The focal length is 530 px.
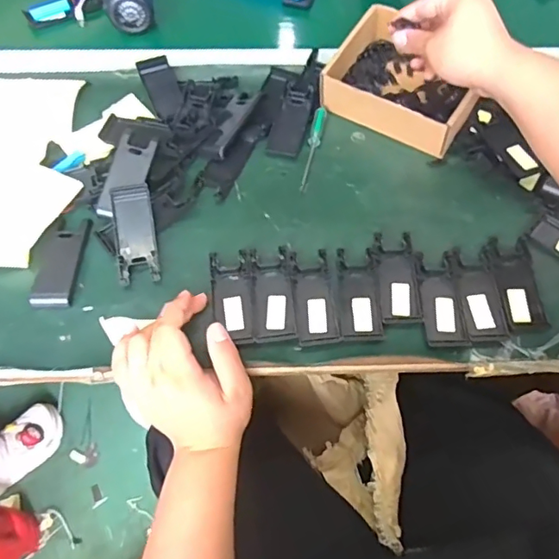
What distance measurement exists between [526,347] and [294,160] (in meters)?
0.32

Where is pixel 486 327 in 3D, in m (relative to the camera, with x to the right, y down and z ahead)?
(0.197, 0.045, 0.481)

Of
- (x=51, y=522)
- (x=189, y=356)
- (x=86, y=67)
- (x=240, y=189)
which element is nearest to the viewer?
(x=189, y=356)

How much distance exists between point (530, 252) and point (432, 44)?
22.5cm

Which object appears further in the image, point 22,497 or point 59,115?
point 22,497

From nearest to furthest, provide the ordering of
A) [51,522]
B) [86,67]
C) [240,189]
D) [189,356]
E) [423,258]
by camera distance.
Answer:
[189,356] → [423,258] → [240,189] → [86,67] → [51,522]

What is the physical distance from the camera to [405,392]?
62.8 cm

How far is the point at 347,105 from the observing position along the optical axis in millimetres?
615

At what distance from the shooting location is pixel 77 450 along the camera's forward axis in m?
1.19

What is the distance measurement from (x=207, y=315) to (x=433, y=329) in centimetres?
21.3

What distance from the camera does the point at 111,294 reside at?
52.7cm

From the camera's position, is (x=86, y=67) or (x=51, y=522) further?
(x=51, y=522)

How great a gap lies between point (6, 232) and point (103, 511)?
0.79m

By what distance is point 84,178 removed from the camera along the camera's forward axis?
580 mm

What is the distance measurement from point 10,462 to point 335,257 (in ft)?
3.14

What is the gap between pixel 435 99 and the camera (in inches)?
25.01

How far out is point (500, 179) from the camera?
568mm

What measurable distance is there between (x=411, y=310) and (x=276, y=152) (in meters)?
0.25

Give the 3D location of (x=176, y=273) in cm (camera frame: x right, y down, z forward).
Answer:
(-10.0, -0.5, 53.0)

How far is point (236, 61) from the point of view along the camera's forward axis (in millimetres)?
689

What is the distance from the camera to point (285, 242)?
0.55 m

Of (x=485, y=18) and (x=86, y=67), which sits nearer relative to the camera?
(x=485, y=18)

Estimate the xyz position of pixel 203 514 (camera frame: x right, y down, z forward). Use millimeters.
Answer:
(-61, 193, 429)
